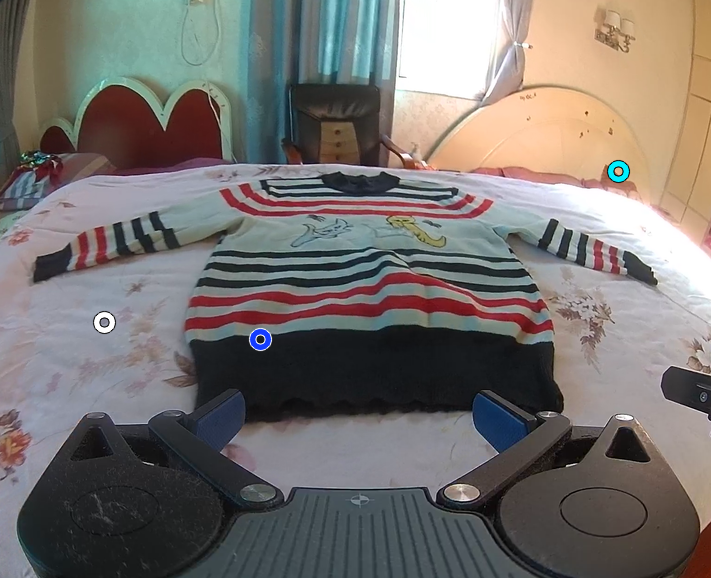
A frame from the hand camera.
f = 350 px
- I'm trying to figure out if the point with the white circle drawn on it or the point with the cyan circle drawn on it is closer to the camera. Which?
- the point with the white circle drawn on it
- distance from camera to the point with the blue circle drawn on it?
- 31.3 cm
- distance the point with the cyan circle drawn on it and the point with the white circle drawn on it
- 286.6 cm
